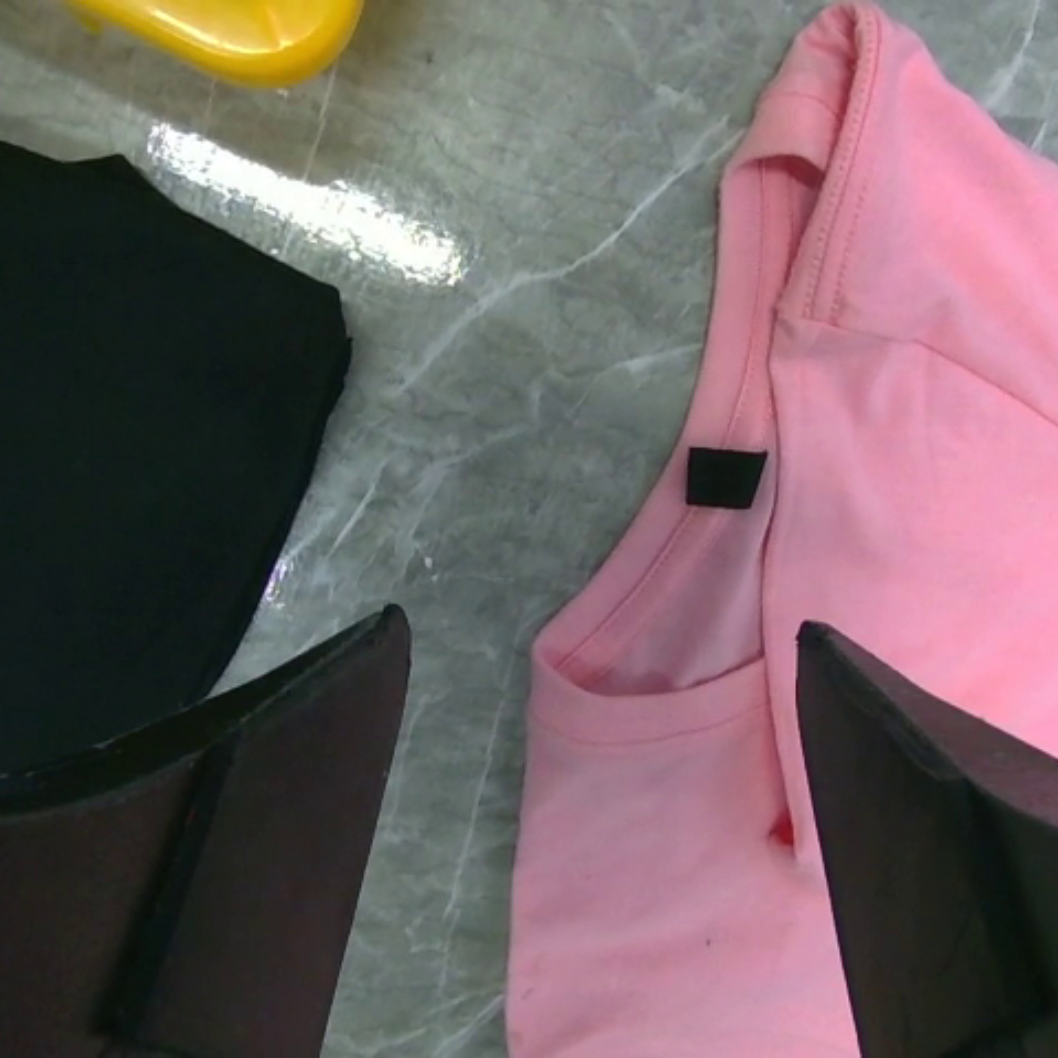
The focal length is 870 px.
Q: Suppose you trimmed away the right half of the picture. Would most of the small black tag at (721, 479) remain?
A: no
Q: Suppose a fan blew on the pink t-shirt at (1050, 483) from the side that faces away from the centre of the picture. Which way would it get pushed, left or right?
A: left
